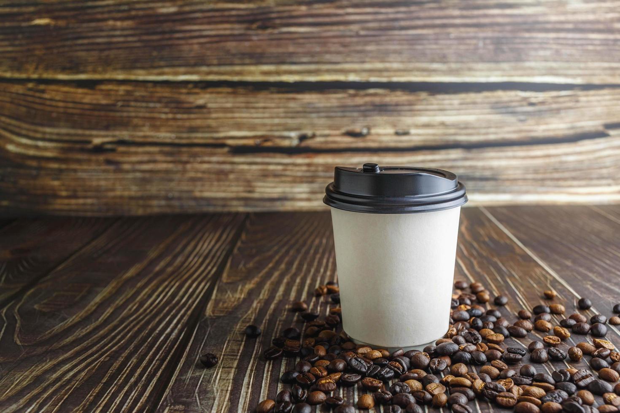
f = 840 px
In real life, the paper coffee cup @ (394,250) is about 108 mm long.
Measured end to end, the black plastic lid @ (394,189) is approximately 80 mm.
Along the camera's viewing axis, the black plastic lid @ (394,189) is 482 mm out.
